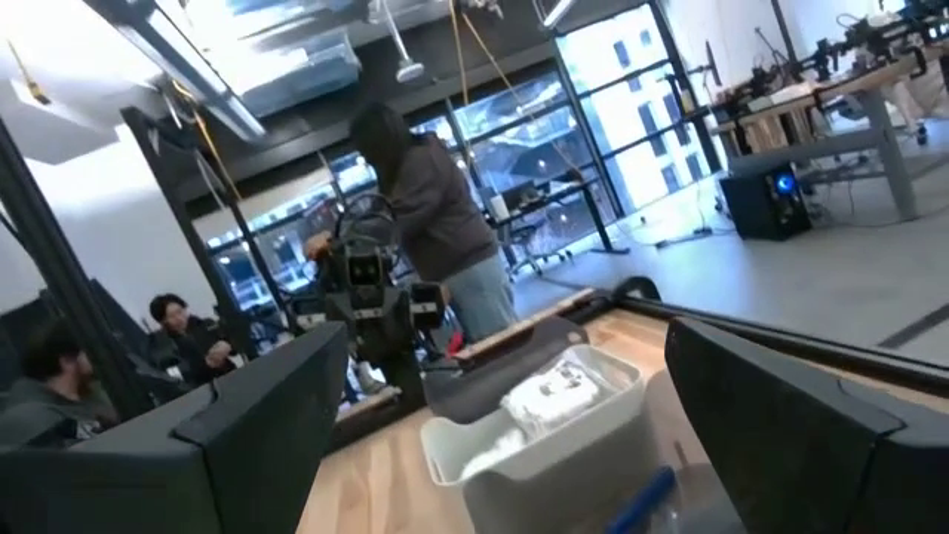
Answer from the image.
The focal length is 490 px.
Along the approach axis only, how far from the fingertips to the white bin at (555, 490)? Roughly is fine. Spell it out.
nineteen centimetres

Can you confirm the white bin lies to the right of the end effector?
yes

